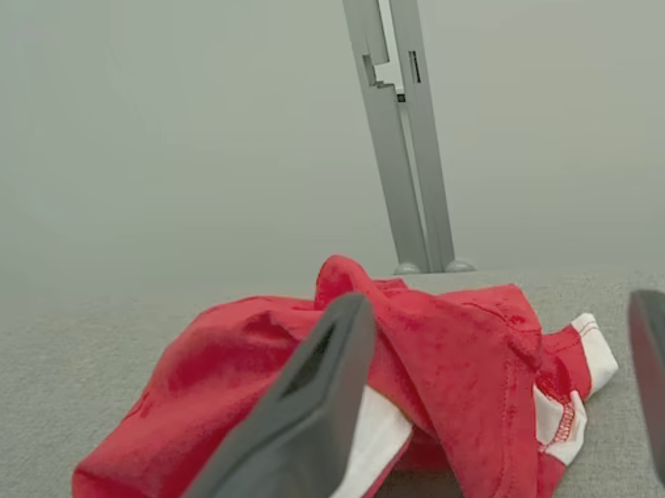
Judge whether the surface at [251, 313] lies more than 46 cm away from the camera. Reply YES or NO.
NO

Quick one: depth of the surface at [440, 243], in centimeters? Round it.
about 81 cm

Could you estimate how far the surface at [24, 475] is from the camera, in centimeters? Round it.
about 38 cm

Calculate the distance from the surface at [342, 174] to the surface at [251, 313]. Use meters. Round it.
about 0.59 m

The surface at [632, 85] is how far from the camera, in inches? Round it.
about 26 in

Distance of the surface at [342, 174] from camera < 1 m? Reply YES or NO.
YES

